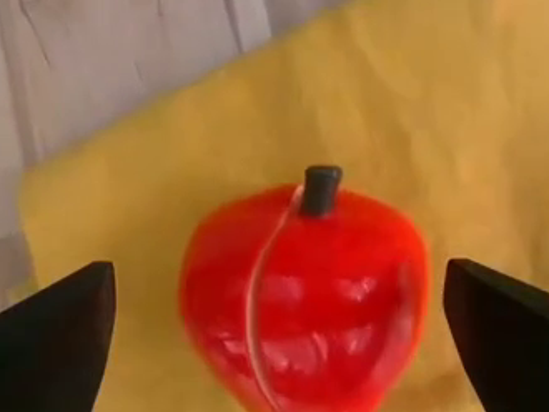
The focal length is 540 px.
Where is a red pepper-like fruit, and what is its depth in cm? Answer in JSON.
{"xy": [300, 311], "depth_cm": 11.2}
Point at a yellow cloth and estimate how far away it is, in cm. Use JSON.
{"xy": [524, 107], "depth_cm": 14.3}
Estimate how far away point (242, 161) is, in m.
0.15
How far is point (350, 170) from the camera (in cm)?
14.9
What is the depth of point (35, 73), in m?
0.19
